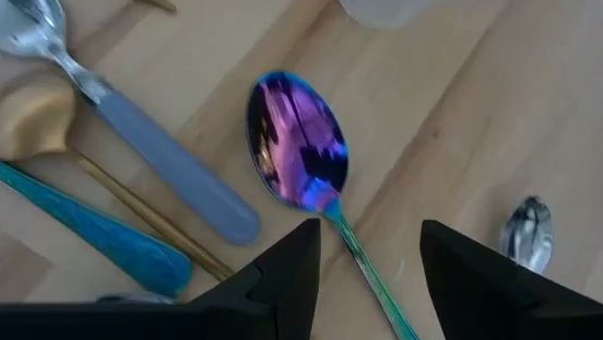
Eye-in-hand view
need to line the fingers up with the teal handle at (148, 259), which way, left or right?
left
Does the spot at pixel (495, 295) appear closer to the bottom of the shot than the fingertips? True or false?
true
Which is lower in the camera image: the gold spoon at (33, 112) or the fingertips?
the fingertips
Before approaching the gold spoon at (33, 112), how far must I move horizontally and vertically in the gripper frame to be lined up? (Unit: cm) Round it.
13 cm to the left and 3 cm up
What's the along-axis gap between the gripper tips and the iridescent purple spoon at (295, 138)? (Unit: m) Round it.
roughly 0.05 m
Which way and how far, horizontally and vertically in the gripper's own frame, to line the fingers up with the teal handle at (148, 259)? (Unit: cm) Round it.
9 cm to the left and 3 cm down
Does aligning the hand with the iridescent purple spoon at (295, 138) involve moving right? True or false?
false
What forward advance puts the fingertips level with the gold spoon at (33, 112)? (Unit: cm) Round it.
roughly 4 cm
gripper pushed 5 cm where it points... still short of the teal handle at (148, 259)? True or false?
false
